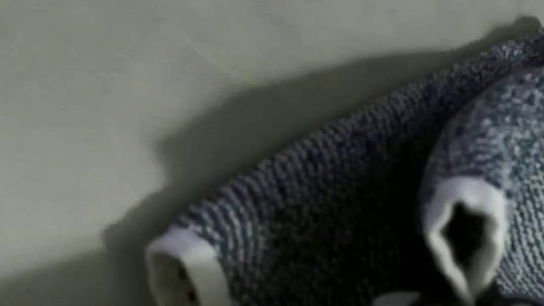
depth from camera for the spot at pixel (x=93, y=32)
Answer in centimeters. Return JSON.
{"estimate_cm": 14.9}

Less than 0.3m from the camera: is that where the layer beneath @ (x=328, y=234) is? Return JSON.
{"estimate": true}

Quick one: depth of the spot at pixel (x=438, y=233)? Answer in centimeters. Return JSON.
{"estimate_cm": 14.3}

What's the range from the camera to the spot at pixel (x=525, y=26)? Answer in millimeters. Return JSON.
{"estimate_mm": 276}

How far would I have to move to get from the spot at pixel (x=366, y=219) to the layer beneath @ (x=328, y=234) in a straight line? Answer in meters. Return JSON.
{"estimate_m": 0.013}

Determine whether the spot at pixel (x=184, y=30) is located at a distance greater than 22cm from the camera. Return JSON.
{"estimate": false}

